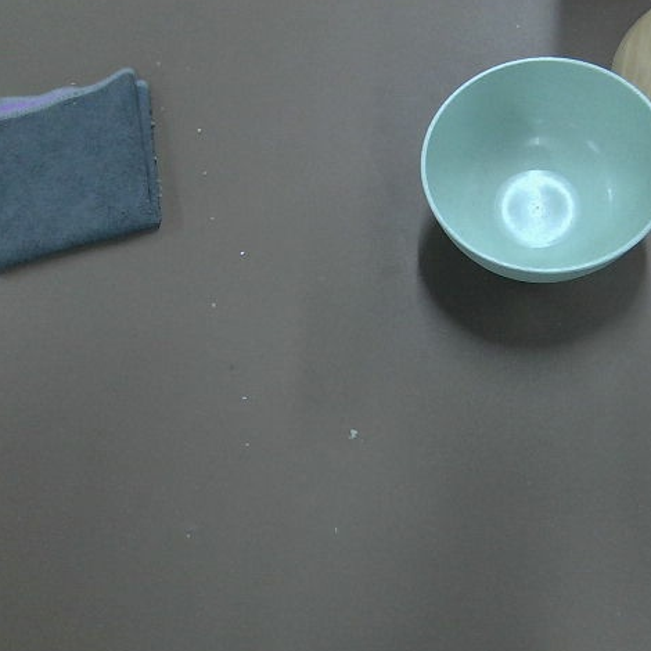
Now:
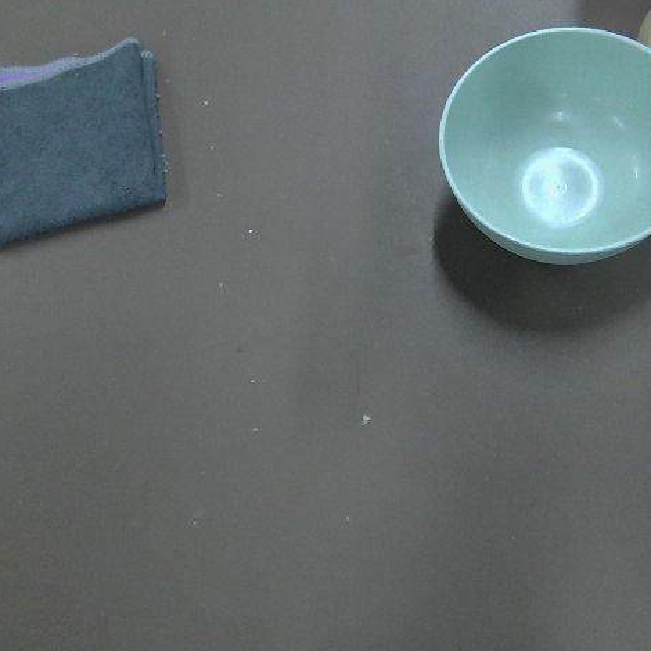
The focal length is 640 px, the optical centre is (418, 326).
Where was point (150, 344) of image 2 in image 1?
[145, 363]
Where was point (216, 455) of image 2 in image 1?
[210, 469]
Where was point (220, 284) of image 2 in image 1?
[213, 304]
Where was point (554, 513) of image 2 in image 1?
[535, 522]
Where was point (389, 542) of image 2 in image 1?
[377, 552]
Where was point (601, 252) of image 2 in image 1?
[576, 272]
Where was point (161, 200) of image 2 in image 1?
[155, 223]
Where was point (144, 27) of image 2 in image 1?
[140, 57]
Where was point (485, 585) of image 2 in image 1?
[469, 593]
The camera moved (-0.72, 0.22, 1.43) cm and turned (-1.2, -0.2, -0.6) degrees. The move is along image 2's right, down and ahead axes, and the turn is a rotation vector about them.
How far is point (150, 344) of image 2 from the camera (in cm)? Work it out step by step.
Same point in image 1: (145, 363)
Lens distortion: small
Without the rotation = (145, 363) rotated by (1.2, 0.2, 0.6) degrees = (148, 347)
Parallax in y = 347 - 344 = 3 px, too small to triangulate
Depth ≈ 37.8 cm
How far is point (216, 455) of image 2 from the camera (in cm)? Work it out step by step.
Same point in image 1: (210, 469)
Lens distortion: small
Without the rotation = (210, 469) rotated by (1.2, 0.2, 0.6) degrees = (212, 453)
Parallax in x = 212 - 216 = -4 px, too small to triangulate
Depth ≈ 35.5 cm
